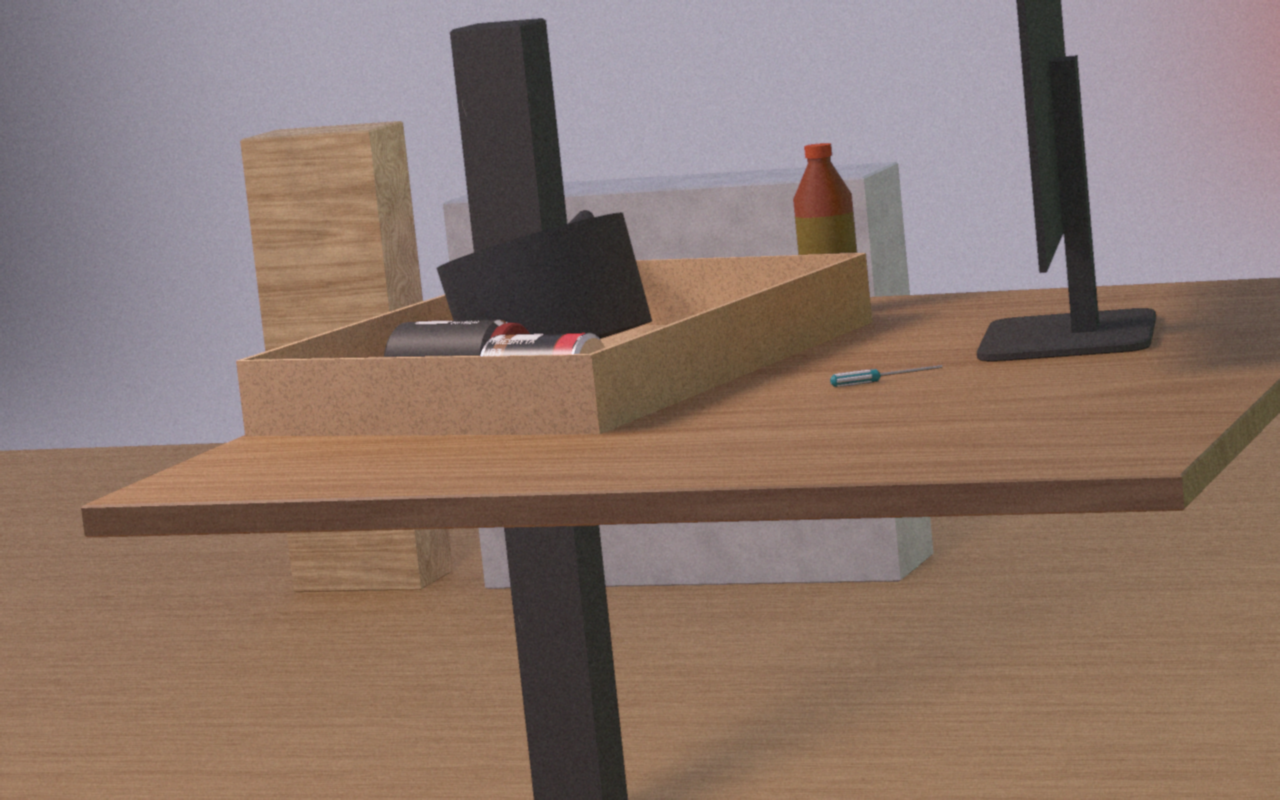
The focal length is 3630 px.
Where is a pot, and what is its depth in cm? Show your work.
Position in the image: (553, 280)
Opposite edges: (453, 320), (635, 260)
Apparent size = √((635 - 453)² + (320 - 260)²) = 192 px
Physical size ≈ 19.4 cm
Depth = focal length × physical size / apparent size = 3630 × 19.4 / 192 = 366.8 cm
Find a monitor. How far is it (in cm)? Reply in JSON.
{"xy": [1060, 208], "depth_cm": 359.6}
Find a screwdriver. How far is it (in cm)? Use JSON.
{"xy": [869, 376], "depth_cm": 348.6}
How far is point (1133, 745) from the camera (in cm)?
550.1
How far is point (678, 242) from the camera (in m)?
6.798
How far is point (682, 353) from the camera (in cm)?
350.7
